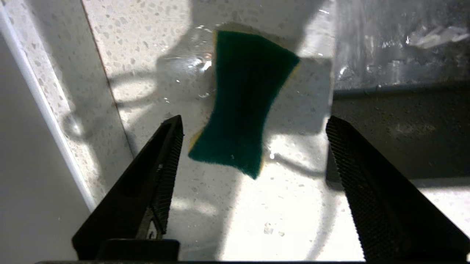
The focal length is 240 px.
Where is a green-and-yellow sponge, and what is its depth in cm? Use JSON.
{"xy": [242, 102], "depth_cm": 16.1}
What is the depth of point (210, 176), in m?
0.212
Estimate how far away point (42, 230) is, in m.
0.135
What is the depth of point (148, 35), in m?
0.162
